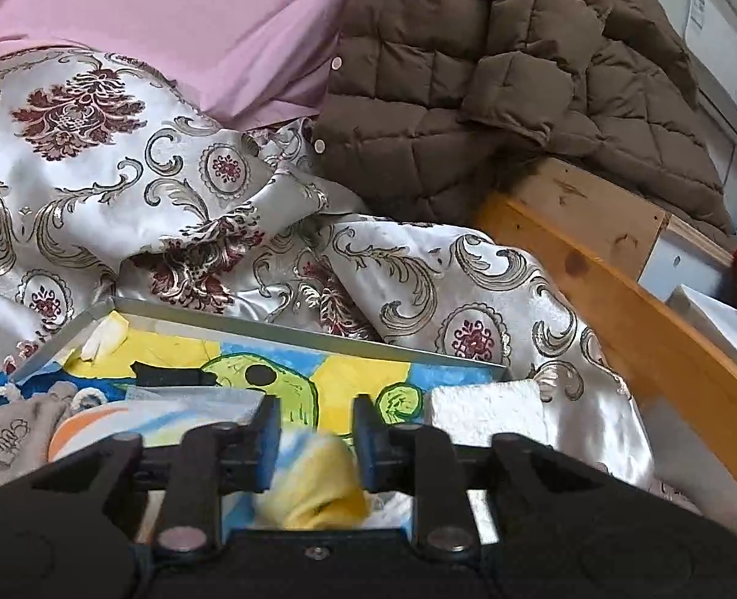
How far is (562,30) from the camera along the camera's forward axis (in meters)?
0.40

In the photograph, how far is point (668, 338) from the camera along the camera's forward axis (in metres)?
0.29

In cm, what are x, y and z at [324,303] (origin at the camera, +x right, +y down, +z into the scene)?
(-4.6, 0.4, 47.9)

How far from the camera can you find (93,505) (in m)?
0.06

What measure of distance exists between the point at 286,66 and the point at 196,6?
213 mm

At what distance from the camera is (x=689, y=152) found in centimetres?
49.8

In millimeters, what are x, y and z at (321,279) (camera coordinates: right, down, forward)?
(-52, -23, 510)

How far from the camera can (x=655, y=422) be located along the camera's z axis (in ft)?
0.93

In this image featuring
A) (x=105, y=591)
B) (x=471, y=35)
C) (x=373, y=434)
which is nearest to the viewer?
(x=105, y=591)

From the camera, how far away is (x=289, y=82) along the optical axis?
80.6cm

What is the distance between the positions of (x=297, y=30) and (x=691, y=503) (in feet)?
2.95

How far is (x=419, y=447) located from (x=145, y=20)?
87.7 cm

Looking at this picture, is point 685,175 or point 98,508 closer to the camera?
point 98,508

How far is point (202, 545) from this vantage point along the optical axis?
0.173ft

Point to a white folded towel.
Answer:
[486,411]

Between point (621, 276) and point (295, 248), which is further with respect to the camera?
point (295, 248)

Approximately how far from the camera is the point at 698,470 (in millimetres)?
241

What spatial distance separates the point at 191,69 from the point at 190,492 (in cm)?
85.1
